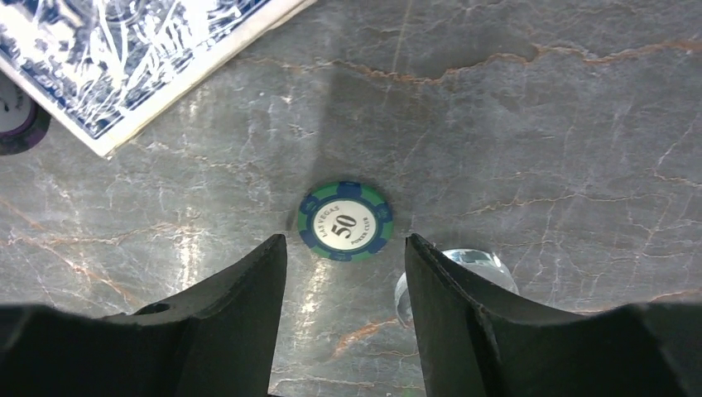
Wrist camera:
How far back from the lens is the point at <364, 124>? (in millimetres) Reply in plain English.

From the lens, the point at <364, 124> is about 129 millimetres away.

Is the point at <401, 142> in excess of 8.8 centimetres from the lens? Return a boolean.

True

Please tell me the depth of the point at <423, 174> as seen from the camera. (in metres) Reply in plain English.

The point at <423, 174> is at a depth of 0.139 metres.

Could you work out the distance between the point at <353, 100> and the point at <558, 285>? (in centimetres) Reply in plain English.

The real-world distance between the point at <353, 100> and the point at <558, 285> is approximately 13.3 centimetres.

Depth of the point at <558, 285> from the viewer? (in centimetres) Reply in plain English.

From the viewpoint of this photo, the point at <558, 285> is 17.1 centimetres away.

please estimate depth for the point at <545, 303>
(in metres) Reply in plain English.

The point at <545, 303> has a depth from the camera of 0.177 metres.

